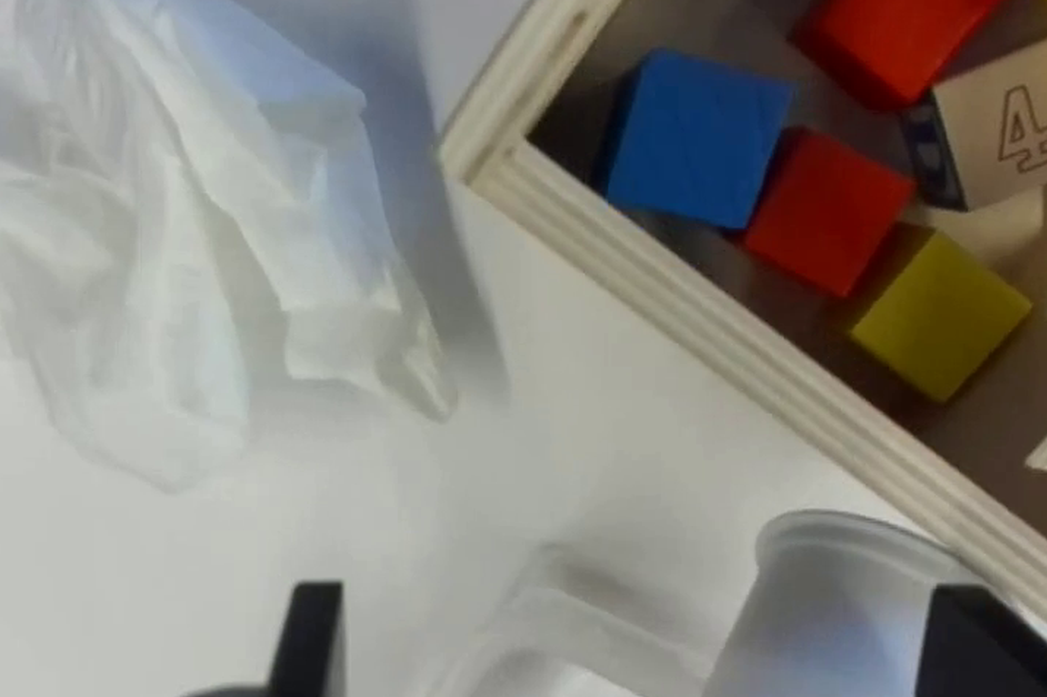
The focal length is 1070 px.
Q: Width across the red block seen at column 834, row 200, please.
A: 1.3 inches
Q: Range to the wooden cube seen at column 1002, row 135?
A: 9.9 inches
